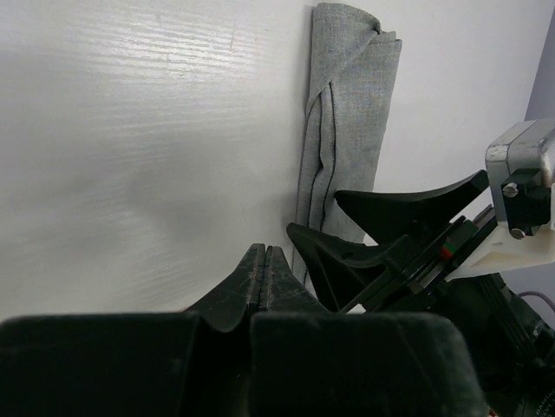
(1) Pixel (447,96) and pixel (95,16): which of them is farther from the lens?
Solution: pixel (447,96)
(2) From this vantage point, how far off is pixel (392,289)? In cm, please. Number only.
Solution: 16.9
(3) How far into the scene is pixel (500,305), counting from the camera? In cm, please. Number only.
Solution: 18.0
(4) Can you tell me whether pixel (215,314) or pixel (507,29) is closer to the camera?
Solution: pixel (215,314)
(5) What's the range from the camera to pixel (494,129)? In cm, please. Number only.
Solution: 55.8
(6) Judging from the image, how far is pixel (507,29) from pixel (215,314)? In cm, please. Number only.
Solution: 59.8
